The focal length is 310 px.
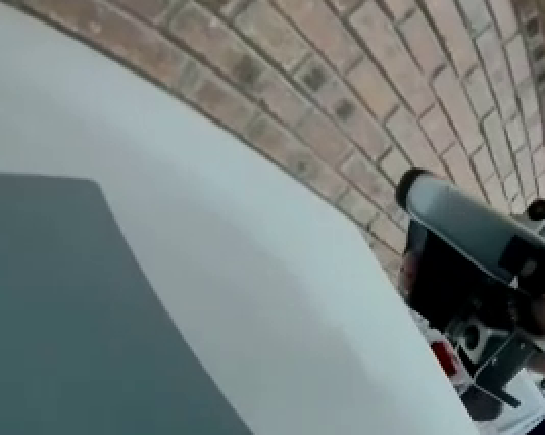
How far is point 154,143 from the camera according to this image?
323 millimetres

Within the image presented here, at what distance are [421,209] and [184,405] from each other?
0.495 feet

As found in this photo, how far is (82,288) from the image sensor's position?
0.149m

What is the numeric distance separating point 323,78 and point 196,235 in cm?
36.1

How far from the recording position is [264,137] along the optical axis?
532mm

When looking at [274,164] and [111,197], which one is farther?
[274,164]

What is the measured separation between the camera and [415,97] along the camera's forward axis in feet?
1.763

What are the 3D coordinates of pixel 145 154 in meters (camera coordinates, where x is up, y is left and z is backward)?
(0.061, 0.117, -0.298)

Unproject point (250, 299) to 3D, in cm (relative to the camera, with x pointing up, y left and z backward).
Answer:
(-6.1, 1.8, -23.3)

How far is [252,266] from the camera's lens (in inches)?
10.69

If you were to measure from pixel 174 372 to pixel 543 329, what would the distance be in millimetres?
219

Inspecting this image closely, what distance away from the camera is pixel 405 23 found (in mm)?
455

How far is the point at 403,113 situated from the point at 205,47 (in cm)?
35.1

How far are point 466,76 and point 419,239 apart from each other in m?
0.528

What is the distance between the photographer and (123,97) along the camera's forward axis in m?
0.356

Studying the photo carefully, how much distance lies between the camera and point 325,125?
0.542 m

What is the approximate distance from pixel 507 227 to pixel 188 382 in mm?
180

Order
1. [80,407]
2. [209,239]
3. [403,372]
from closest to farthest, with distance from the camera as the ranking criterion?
[80,407], [209,239], [403,372]

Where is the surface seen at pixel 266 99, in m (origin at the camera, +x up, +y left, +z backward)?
(0.182, 0.013, -0.494)

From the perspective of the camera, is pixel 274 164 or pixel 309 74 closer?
pixel 309 74

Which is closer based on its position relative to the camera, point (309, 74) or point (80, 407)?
point (80, 407)

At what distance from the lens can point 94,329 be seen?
0.136m

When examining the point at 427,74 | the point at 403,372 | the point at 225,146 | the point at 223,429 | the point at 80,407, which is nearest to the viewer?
the point at 80,407
